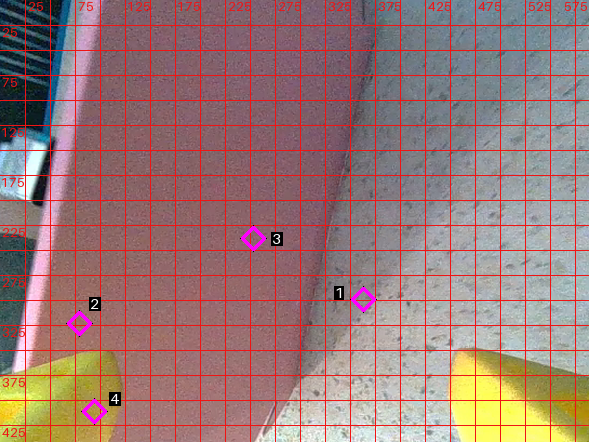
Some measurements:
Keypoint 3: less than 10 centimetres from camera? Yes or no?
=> No.
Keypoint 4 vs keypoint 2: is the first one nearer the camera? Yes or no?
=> Yes.
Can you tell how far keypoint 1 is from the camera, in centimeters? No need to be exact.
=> 21 centimetres.
